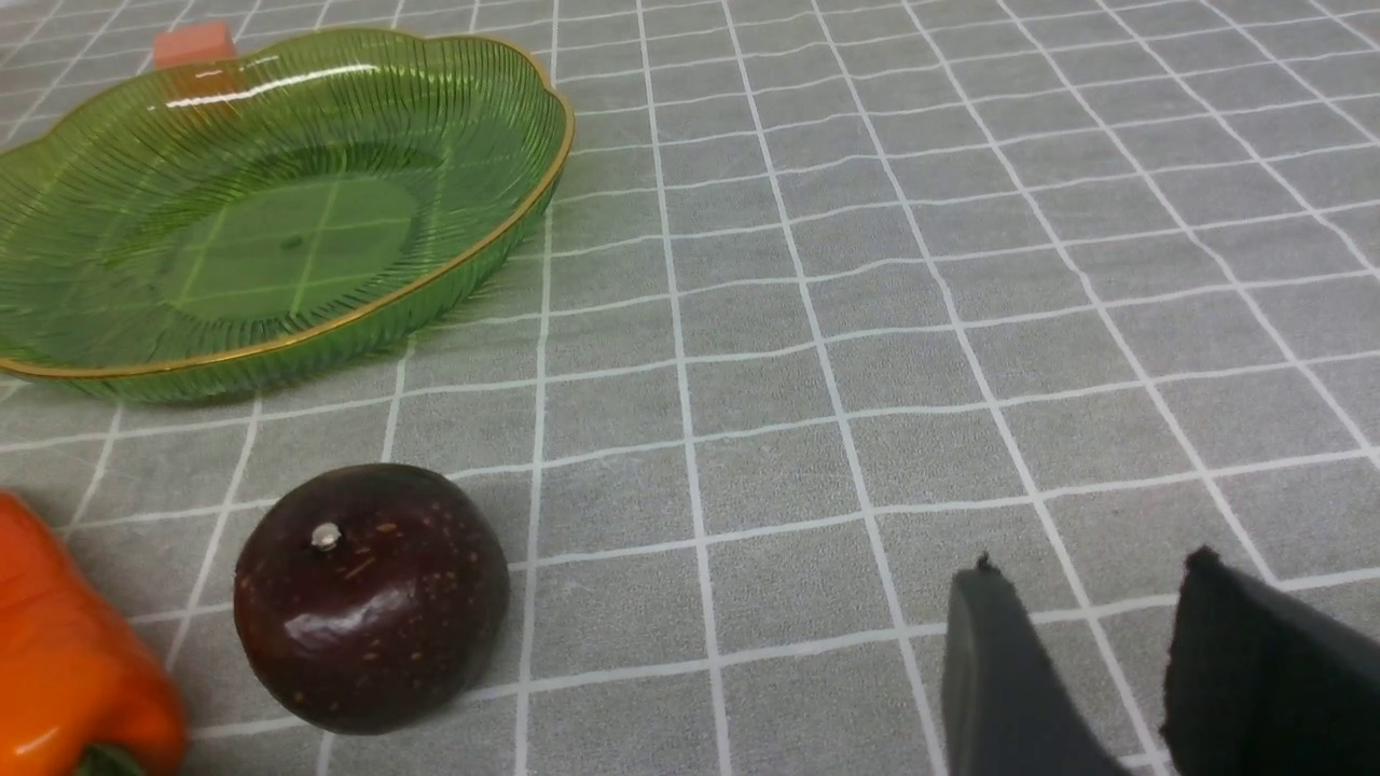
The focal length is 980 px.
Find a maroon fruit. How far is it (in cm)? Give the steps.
Pixel: (373, 592)
Endpoints: (312, 479), (429, 713)
Span in pixels = √((429 − 312)² + (713 − 479)²) = 262 px
Actual span ≈ 6.4 cm
Depth = focal length × actual span / span in pixels = 980 × 6.4 / 262 = 23.9 cm
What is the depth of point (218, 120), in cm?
45.4
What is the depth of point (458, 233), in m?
0.413
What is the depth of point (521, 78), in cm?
43.4
